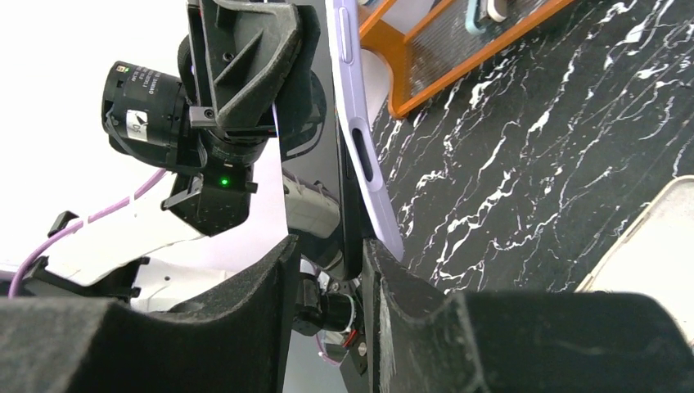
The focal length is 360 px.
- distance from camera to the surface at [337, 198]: 13.3cm.
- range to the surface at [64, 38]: 55.5cm.
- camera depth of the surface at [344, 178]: 12.8cm.
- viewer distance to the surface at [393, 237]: 14.2cm.
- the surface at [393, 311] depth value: 6.9cm.
